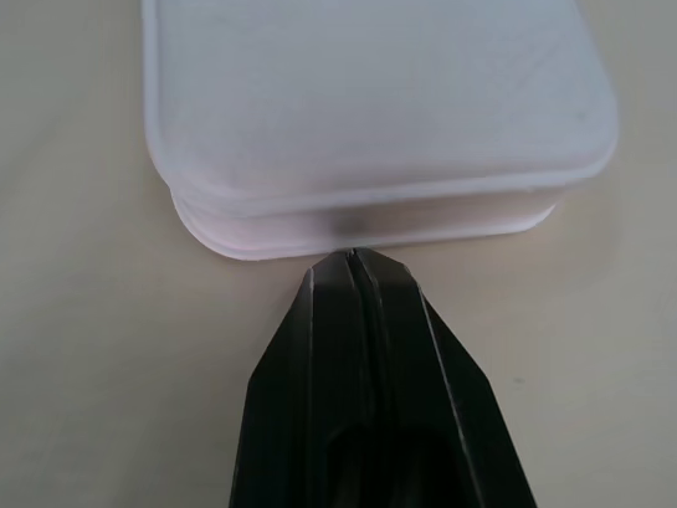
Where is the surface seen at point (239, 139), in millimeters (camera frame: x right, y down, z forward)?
(-17, -20, 83)

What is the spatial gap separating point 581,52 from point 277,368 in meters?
0.087

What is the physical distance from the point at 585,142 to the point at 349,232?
0.046 m

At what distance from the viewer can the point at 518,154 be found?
0.087 meters

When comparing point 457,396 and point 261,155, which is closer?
point 457,396

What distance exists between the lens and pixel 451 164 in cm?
8.5

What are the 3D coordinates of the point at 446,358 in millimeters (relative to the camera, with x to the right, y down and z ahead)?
(14, 13, 64)

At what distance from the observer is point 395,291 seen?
0.234ft

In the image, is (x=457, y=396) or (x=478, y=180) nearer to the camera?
(x=457, y=396)

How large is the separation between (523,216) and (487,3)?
0.150 feet

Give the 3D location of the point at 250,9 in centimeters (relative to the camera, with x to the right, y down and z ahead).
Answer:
(-1.8, -4.9, 9.5)

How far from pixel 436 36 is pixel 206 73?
0.046 m

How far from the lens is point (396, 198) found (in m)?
0.084

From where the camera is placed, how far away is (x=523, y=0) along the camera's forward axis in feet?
0.337

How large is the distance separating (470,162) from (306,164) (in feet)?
0.094

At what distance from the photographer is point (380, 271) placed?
0.075 metres

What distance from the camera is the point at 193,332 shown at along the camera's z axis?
0.094 metres

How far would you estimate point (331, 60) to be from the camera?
0.302 feet

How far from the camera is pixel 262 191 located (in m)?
0.081
